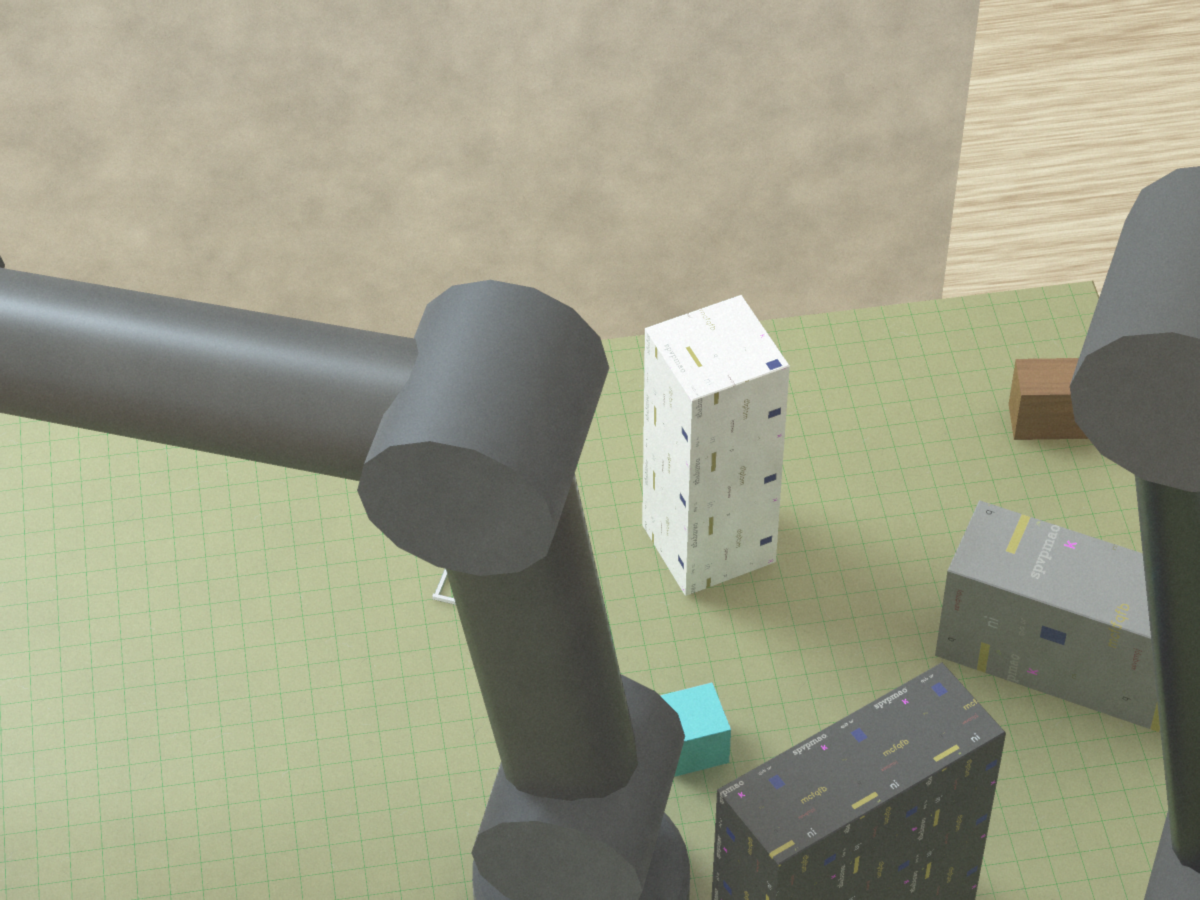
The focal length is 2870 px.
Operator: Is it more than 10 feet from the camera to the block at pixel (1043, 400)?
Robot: No.
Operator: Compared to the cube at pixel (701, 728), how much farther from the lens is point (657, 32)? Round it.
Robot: 2 feet.
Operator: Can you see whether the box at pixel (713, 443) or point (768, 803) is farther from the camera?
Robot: The box at pixel (713, 443).
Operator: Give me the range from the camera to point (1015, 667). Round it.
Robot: 6 feet.
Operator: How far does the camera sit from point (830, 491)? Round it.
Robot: 6 feet.
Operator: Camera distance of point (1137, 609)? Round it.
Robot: 6 feet.
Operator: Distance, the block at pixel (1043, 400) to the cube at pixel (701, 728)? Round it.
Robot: 1 foot.
